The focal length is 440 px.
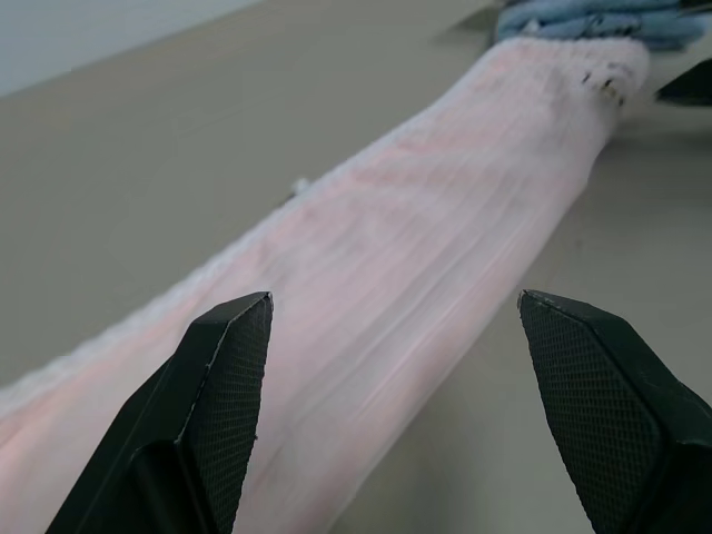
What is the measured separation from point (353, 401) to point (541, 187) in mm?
152

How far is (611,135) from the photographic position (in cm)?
26.6

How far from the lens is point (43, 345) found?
18.9cm

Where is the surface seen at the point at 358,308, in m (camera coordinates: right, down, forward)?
(0.001, 0.016, 0.177)

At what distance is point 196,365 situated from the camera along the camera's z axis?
0.068 meters

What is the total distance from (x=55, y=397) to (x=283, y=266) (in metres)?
0.104

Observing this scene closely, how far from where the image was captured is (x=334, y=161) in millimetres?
282

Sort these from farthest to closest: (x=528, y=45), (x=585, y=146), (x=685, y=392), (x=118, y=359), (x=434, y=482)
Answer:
(x=528, y=45) → (x=585, y=146) → (x=118, y=359) → (x=434, y=482) → (x=685, y=392)

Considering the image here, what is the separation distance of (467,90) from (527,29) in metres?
0.123

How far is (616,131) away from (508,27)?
0.185 metres

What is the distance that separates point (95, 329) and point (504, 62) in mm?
331

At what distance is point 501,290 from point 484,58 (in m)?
0.249

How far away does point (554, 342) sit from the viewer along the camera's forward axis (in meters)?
0.088

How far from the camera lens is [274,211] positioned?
24.4cm

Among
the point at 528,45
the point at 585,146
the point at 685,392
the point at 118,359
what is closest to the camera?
the point at 685,392

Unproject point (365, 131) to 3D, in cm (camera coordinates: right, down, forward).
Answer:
(0.7, -9.6, 30.8)

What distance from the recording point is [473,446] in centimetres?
13.4

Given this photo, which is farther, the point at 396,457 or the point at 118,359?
the point at 118,359

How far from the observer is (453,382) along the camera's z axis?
0.501 feet

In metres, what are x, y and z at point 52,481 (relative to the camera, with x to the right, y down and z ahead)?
(-0.099, 0.070, 0.142)

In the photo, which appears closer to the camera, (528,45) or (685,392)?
(685,392)

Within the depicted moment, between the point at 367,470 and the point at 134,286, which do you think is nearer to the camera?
the point at 367,470

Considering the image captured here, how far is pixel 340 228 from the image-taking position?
222 mm
